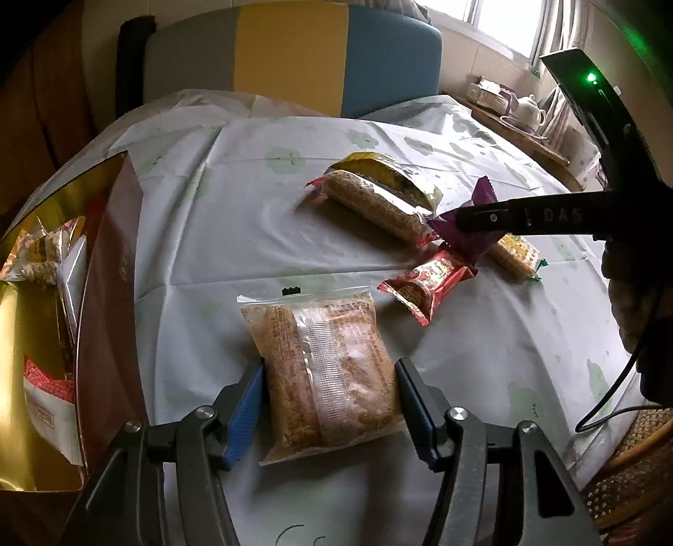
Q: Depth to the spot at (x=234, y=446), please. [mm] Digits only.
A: 67
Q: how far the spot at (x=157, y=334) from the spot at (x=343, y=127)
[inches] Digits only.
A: 14.5
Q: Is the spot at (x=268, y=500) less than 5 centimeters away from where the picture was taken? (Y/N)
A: N.
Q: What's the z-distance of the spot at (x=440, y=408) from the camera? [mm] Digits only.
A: 77
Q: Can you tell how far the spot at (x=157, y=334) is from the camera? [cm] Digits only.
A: 12.3
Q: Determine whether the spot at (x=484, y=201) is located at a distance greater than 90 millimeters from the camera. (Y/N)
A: Y.
